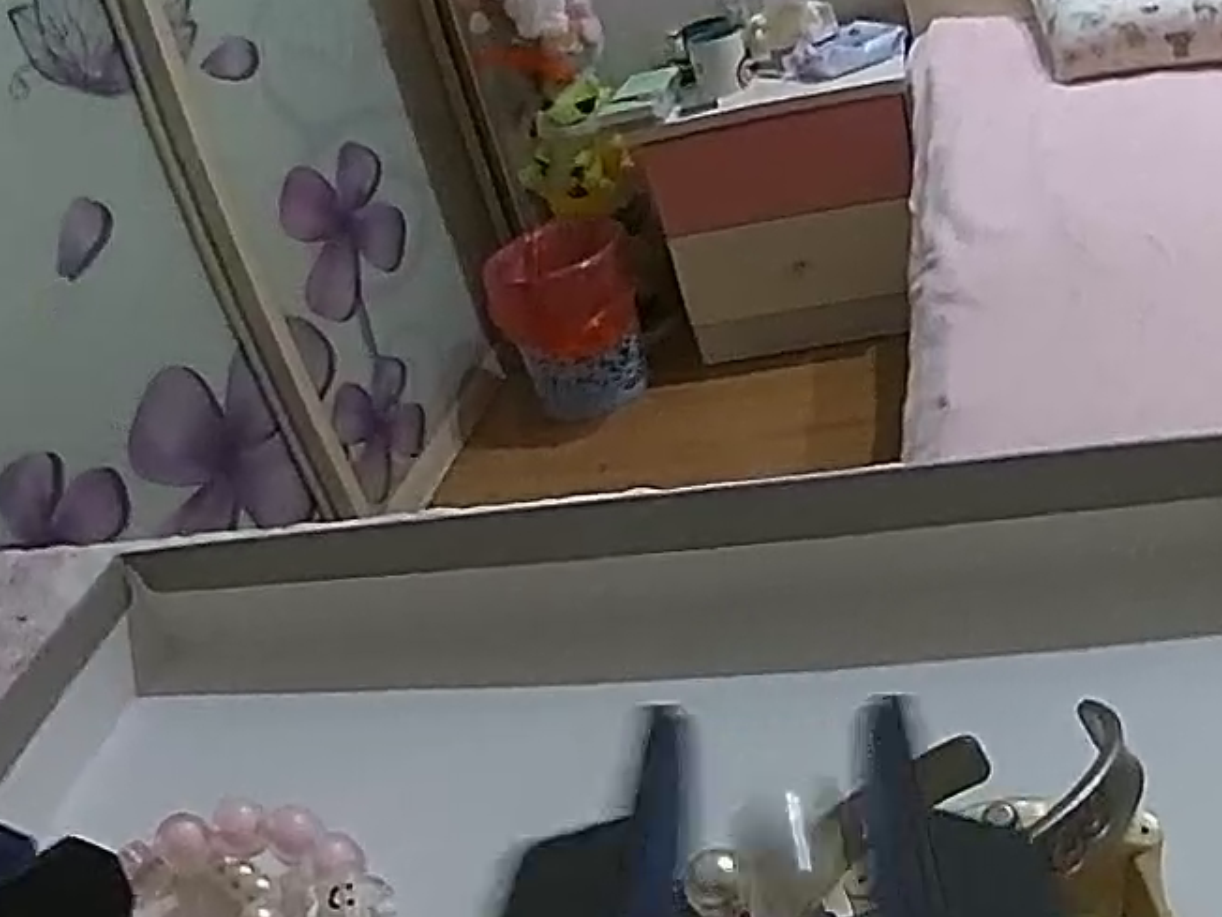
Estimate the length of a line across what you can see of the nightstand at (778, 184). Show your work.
Actual size ≈ 45.6 cm
Opposite edges: (762, 82), (805, 345)
Apparent size = sqrt((805 - 762)^2 + (345 - 82)^2) = 266 px
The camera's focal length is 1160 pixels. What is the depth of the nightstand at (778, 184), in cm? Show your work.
Distance = focal length * actual size / apparent size = 1160 * 45.6 / 266 = 198.9 cm
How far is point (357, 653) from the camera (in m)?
0.281
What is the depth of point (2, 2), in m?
1.070
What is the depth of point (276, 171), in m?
1.575
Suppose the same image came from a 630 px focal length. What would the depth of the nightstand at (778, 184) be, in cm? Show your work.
Distance = focal length * actual size / apparent size = 630 * 45.6 / 266 = 108.0 cm
